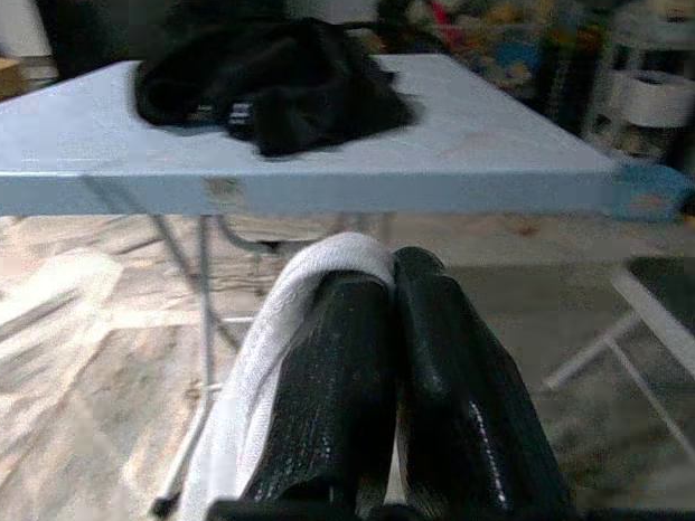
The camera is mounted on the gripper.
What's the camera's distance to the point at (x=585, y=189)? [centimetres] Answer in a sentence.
From the viewpoint of this photo, the point at (x=585, y=189) is 44.2 cm away.
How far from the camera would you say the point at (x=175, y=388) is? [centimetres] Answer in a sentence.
The point at (x=175, y=388) is at a depth of 117.0 cm.
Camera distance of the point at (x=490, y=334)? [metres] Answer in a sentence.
From the lens, the point at (x=490, y=334) is about 0.069 m away.
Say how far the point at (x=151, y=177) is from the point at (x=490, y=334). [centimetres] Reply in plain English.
Straight-line distance, the point at (x=151, y=177) to the point at (x=490, y=334): 41.8 cm.
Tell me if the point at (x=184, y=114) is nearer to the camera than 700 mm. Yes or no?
Yes
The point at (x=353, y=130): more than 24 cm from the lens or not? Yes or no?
Yes
